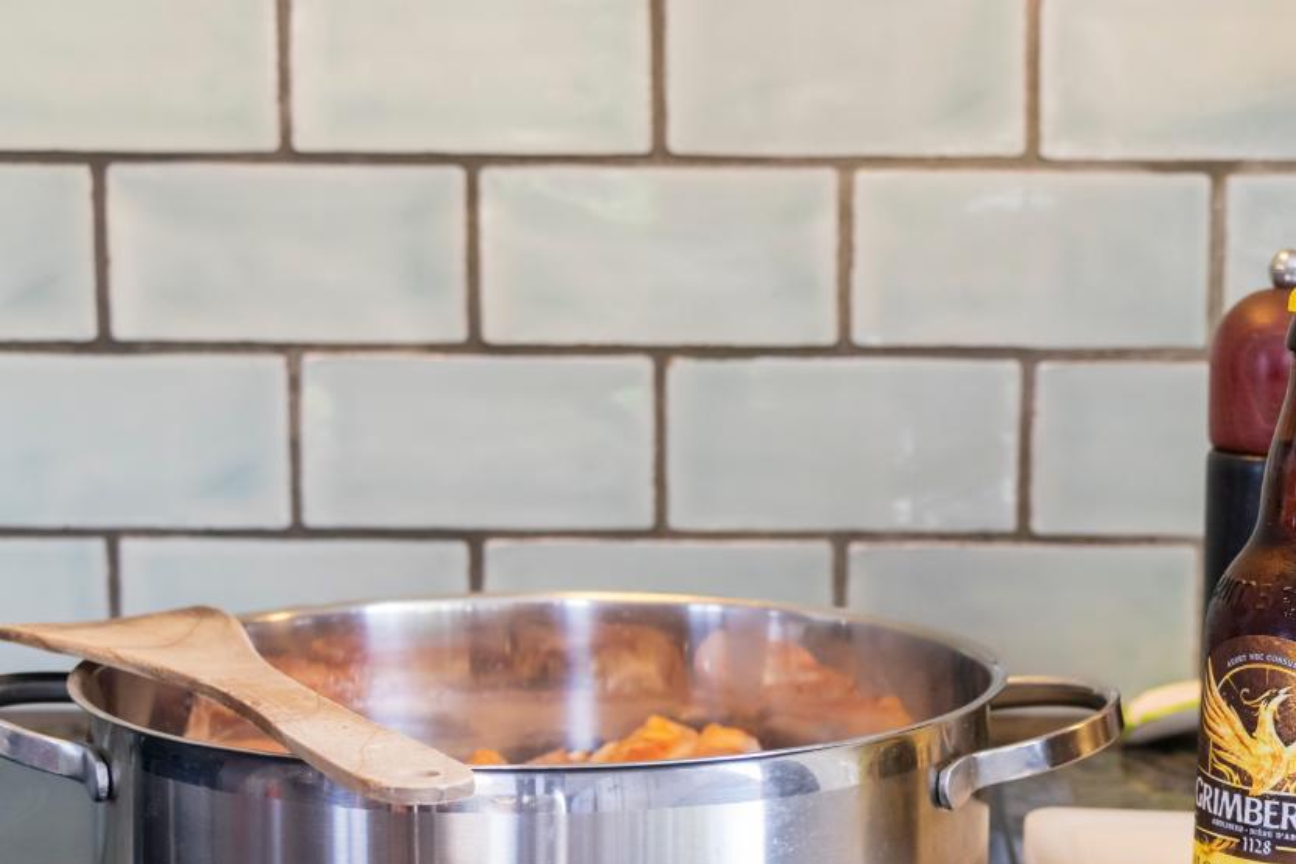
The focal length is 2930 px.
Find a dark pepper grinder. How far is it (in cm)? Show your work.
Location: (1245, 411)
Opposite edges: (1207, 601), (1282, 249)
Span in the image = √((1282 - 1207)² + (601 - 249)²) = 360 px
Physical span ≈ 13.2 cm
Distance = focal length × physical span / span in the image = 2930 × 13.2 / 360 = 107.4 cm
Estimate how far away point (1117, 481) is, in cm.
124.8
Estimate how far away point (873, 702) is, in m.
1.062
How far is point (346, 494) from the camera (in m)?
1.257
